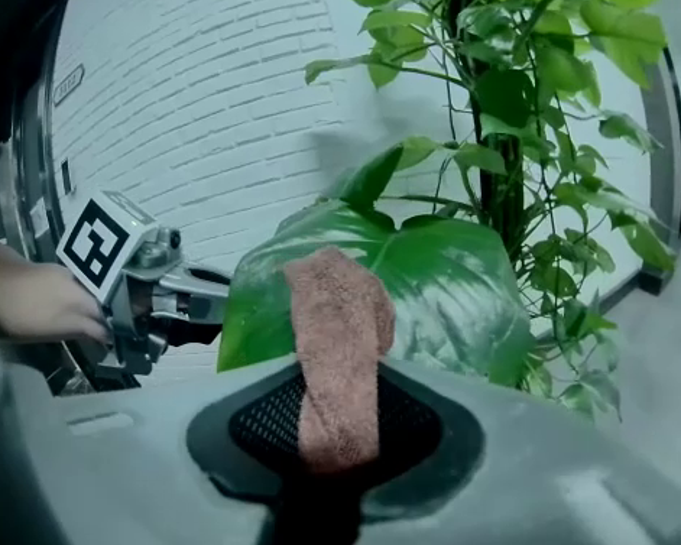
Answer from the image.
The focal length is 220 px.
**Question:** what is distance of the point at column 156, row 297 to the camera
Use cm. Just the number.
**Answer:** 14.7

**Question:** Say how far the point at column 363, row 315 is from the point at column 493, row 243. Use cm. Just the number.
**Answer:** 13.9

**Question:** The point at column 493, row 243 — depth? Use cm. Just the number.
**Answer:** 15.7

